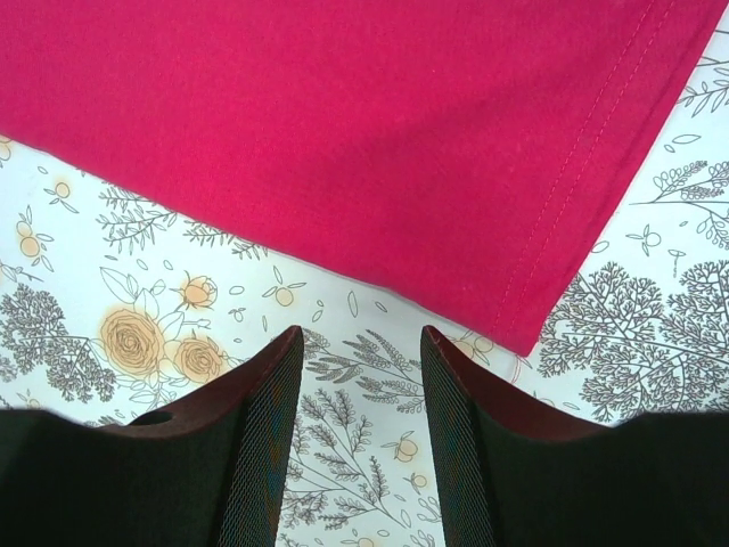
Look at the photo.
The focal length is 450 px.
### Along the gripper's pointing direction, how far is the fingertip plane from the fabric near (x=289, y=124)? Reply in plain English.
3.9 inches from the fingertips.

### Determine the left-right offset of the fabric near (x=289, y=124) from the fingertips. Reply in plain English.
Roughly 1.3 inches to the left.

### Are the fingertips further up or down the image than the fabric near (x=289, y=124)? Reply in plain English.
In the image, the fingertips appear further down.

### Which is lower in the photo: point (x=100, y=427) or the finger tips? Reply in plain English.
In the photo, point (x=100, y=427) appears lower than the finger tips.

